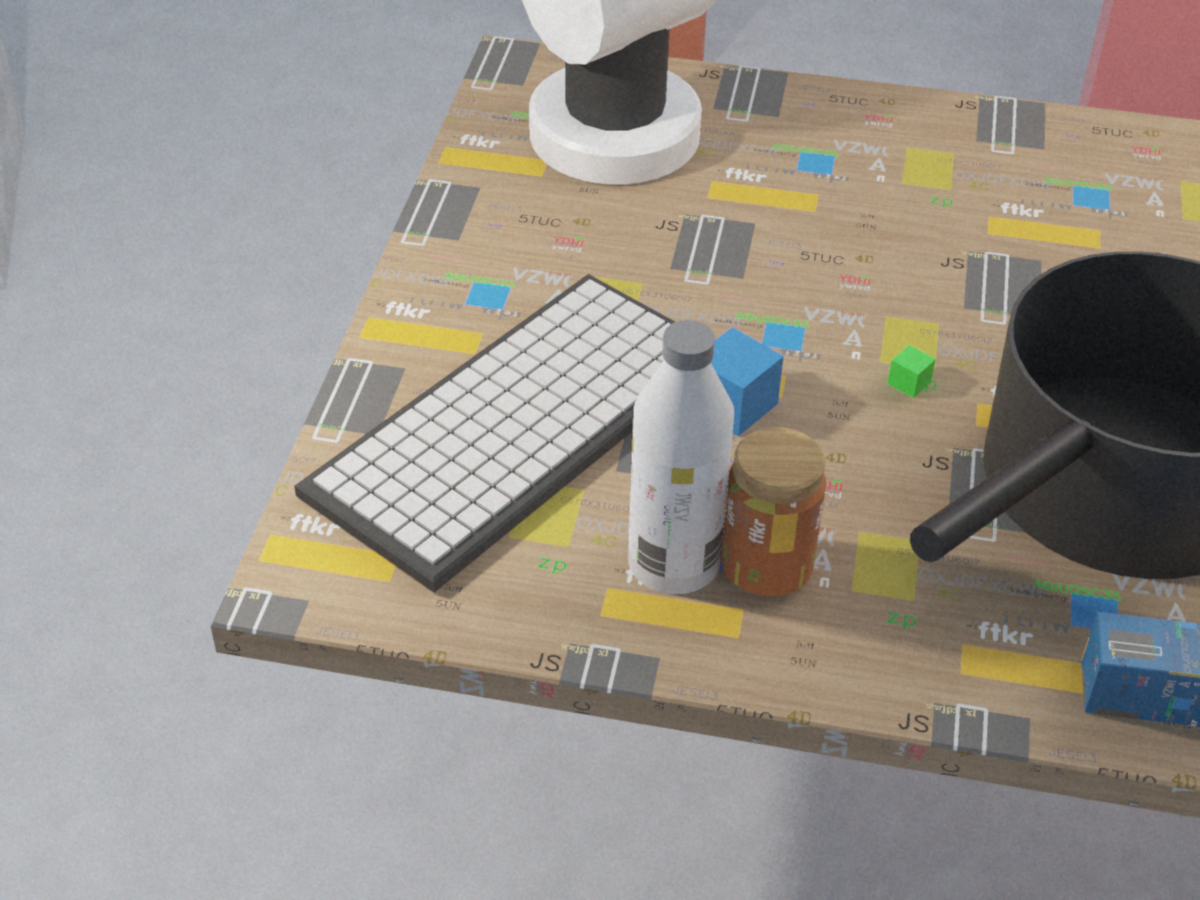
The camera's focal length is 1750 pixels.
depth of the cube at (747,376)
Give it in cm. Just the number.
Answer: 120.1
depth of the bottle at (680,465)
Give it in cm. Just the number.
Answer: 103.8
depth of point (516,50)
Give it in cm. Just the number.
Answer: 157.8
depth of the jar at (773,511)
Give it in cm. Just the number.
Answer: 106.0
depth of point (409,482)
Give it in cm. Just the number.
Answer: 116.4
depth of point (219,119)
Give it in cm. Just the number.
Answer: 260.9
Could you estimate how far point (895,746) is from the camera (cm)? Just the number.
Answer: 104.7
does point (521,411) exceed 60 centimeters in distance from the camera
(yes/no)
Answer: Yes
